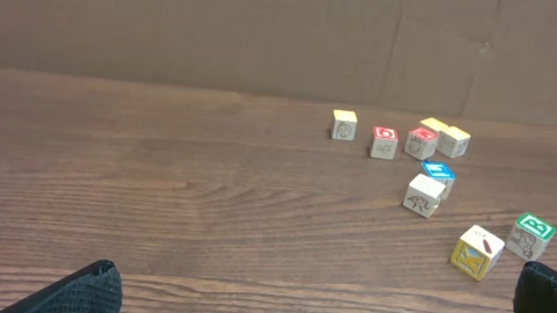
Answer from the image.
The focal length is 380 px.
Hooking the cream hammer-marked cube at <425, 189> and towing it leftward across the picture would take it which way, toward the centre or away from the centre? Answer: toward the centre
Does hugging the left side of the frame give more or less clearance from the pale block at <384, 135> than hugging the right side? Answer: more
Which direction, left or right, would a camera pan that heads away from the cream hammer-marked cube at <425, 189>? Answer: left
